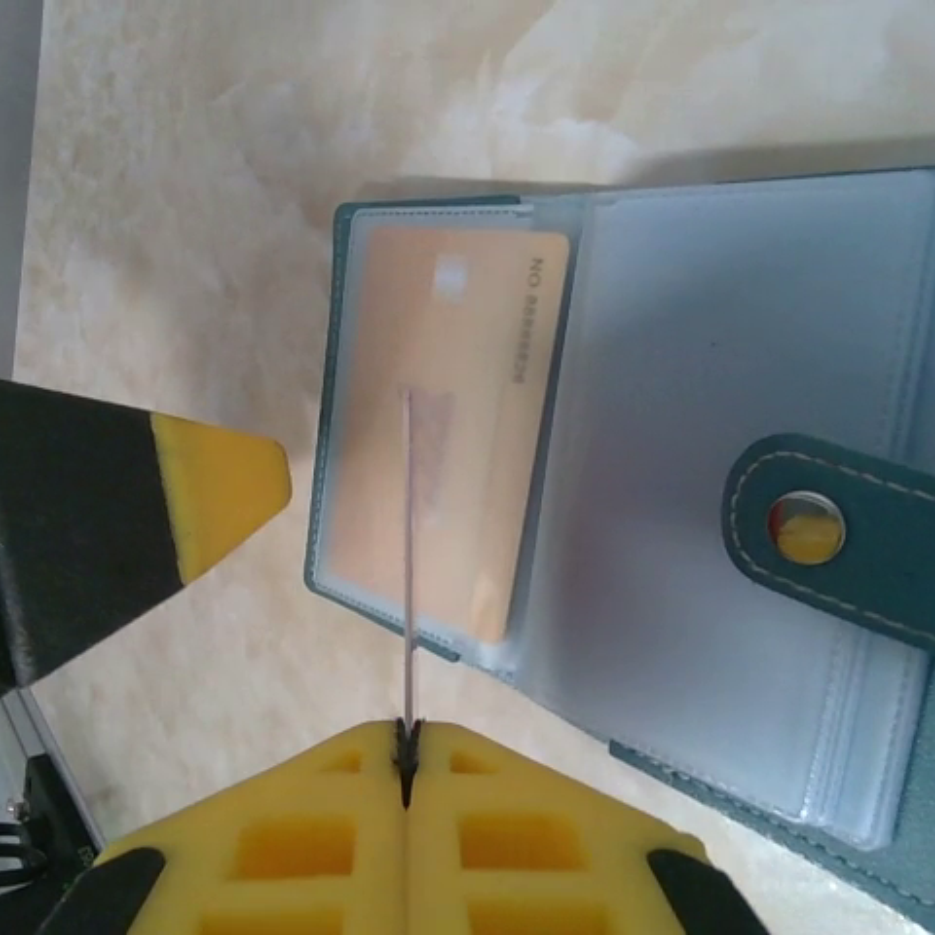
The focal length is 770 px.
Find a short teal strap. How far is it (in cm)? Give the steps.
Pixel: (932, 563)
Opposite edges: (865, 626), (907, 468)
Size in pixels = √((907 - 865)² + (626 - 468)²) = 163 px
True size ≈ 2.0 cm
Distance from the camera = focal length × true size / size in pixels = 770 × 2.0 / 163 = 9.4 cm
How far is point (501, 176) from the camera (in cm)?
16.7
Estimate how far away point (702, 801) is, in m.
0.13
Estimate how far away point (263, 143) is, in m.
0.24
